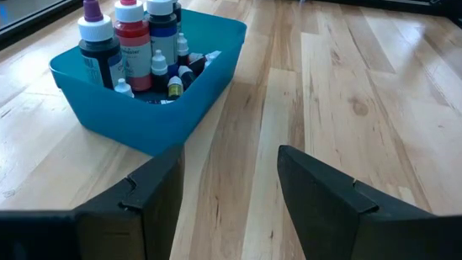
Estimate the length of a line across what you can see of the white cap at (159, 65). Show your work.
Real size ≈ 2.6 cm
Edges: (159, 50), (159, 74)
Size in the image = 74 - 50 = 24 px
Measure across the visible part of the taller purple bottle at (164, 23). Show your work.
Real size ≈ 2.9 cm
Edges: (149, 26), (176, 21)
Size in the image = sqrt((176 - 149)^2 + (26 - 21)^2) = 27 px
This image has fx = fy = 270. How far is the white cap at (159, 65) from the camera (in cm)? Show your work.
Distance from the camera = focal length * real size / size in the image = 270 * 2.6 / 24 = 29.2 cm
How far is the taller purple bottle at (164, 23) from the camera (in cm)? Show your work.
Distance from the camera = focal length * real size / size in the image = 270 * 2.9 / 27 = 29.0 cm
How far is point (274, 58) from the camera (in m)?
0.396
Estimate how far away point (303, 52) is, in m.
0.416
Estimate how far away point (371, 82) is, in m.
0.361
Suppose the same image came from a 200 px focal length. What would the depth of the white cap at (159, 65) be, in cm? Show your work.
Distance from the camera = focal length * real size / size in the image = 200 * 2.6 / 24 = 21.7 cm
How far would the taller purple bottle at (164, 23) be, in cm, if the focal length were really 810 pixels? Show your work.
Distance from the camera = focal length * real size / size in the image = 810 * 2.9 / 27 = 87.0 cm
